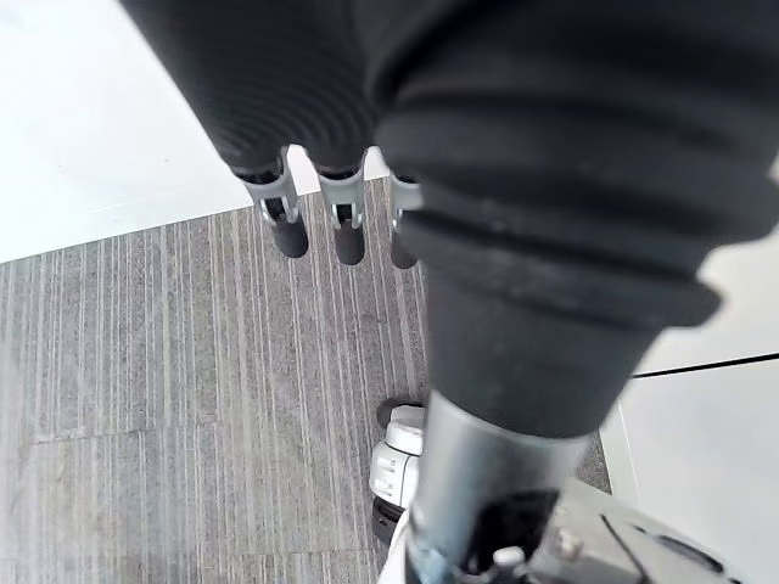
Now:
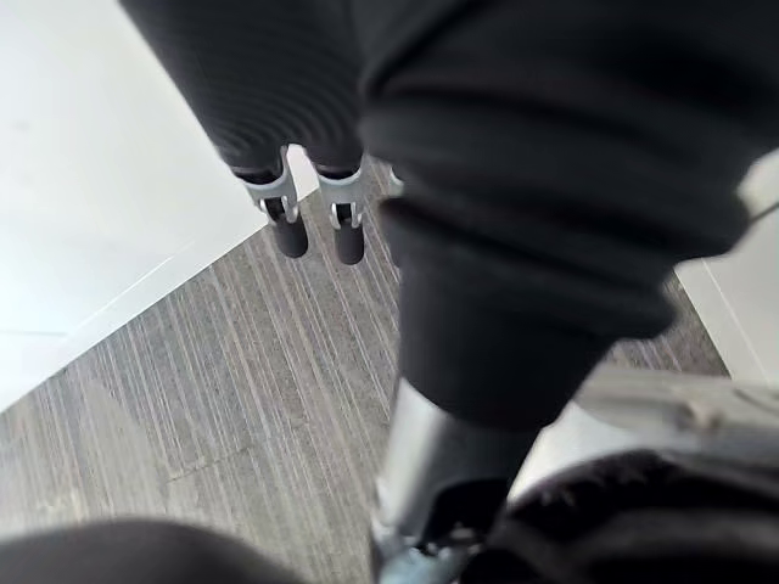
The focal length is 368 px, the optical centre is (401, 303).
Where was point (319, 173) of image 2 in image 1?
on the gripper
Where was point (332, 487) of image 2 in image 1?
[222, 497]
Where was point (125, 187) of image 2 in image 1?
[100, 121]
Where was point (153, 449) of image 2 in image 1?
[27, 402]
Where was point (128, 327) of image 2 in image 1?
[43, 258]
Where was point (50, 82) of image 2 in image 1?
out of view
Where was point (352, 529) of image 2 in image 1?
[229, 546]
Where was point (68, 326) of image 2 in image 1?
out of view
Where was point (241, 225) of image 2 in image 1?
[212, 198]
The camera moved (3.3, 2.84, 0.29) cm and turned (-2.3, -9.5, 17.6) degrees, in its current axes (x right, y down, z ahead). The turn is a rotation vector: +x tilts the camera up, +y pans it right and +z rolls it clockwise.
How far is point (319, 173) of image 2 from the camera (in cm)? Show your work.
In image 1: it moves with the camera, so can't triangulate
Depth by eye ~ 12.3 cm
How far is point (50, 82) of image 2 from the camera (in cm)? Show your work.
In image 1: out of view, so can't triangulate
Depth by eye ~ 38.7 cm
